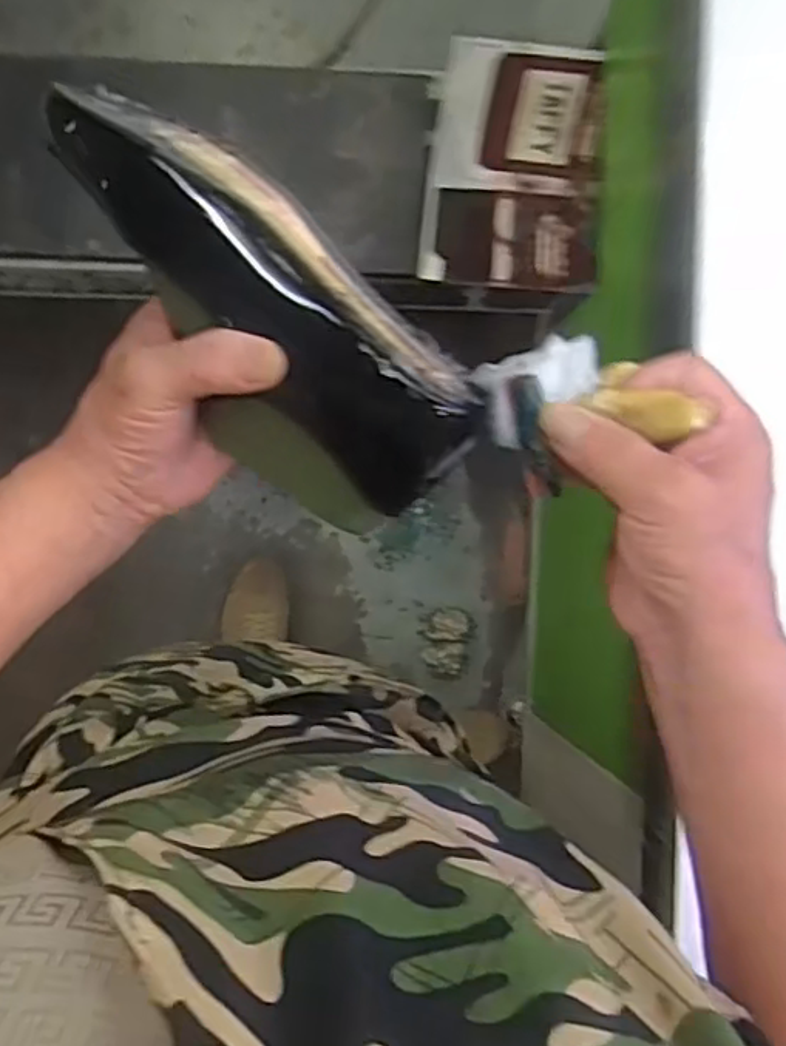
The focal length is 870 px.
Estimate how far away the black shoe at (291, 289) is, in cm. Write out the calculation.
Edge pixels: (44, 105), (430, 490)
Physical size across the view: about 24.4 cm
Size in pixels = sqrt((430 - 44)^2 + (490 - 105)^2) = 545 px
Distance from the camera = focal length * physical size / size in pixels = 870 * 24.4 / 545 = 39.0 cm
